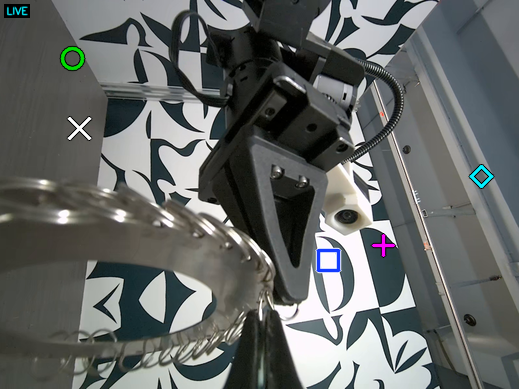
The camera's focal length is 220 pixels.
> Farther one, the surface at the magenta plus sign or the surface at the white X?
The surface at the magenta plus sign
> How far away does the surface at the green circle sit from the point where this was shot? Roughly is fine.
51 cm
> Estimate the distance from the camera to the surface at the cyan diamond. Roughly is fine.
181 cm
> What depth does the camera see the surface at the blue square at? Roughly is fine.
70 cm
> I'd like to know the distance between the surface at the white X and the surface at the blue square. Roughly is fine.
76 cm
